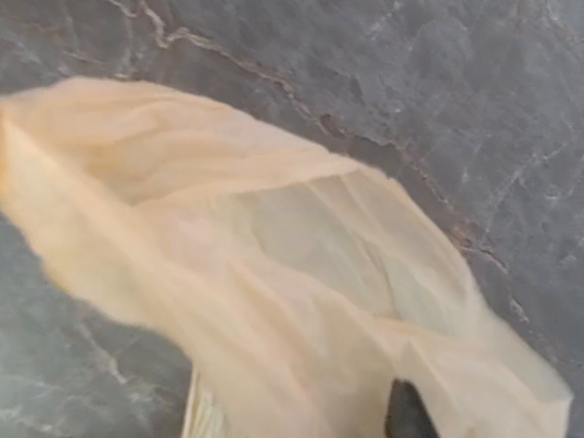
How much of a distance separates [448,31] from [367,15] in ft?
0.101

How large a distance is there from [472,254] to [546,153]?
0.152 feet

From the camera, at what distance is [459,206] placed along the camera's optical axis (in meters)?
0.199

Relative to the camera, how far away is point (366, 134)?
0.182 metres

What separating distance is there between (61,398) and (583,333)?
0.654 ft

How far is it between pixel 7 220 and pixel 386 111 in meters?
0.121

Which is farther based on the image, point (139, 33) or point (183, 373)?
point (183, 373)

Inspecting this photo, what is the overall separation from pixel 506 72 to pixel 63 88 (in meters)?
0.148

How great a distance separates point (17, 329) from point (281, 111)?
0.328 ft

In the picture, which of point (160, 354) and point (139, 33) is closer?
point (139, 33)

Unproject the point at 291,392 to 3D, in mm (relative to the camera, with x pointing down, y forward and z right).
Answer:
(21, 79, 0)

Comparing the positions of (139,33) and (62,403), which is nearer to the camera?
(139,33)

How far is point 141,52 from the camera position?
15.9cm

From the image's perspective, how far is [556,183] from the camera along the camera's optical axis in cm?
20.5

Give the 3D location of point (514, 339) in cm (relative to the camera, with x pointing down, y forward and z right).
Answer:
(4.4, 22.2, 9.0)

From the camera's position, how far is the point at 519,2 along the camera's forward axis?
0.588 ft

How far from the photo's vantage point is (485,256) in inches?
8.17

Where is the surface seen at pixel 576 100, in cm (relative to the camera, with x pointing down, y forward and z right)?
(-4.3, 19.6, 11.1)

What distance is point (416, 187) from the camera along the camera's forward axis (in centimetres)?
19.2

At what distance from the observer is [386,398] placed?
0.294ft

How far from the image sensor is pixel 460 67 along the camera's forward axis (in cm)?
18.2
